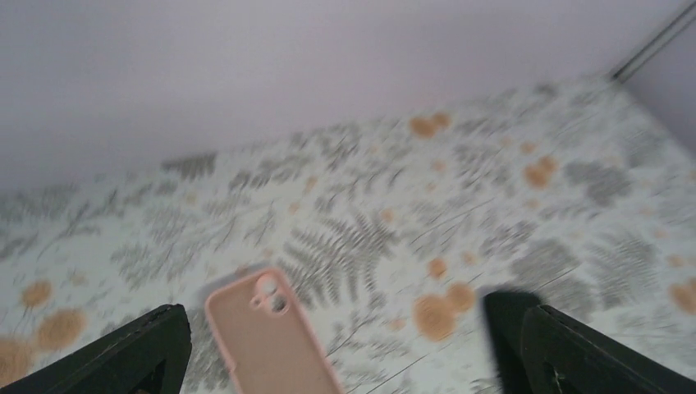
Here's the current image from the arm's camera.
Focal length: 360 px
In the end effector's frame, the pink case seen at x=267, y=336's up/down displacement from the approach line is 17.5cm down.
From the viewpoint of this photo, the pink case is 31.6cm away.
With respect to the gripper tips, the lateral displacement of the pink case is 7.7cm to the left.
